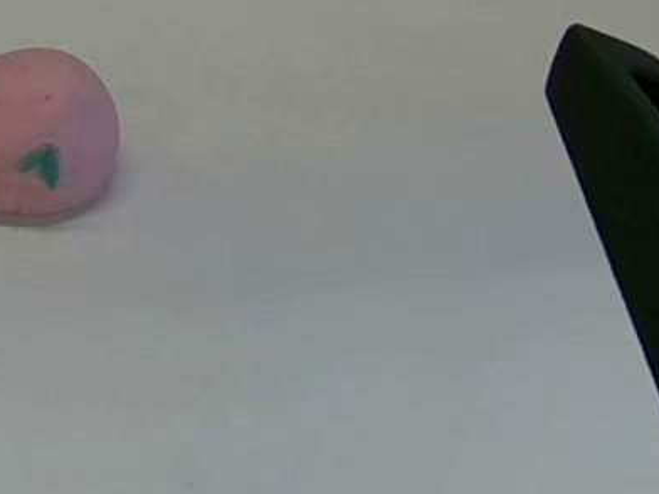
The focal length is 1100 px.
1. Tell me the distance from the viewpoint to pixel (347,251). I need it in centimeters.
44.4 centimeters
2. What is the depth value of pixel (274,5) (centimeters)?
54.4 centimeters
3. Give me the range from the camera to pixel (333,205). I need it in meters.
0.459 meters
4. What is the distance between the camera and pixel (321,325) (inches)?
16.3 inches
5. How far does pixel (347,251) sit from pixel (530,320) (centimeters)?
6.9 centimeters
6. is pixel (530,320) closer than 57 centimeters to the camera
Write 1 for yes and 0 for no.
1
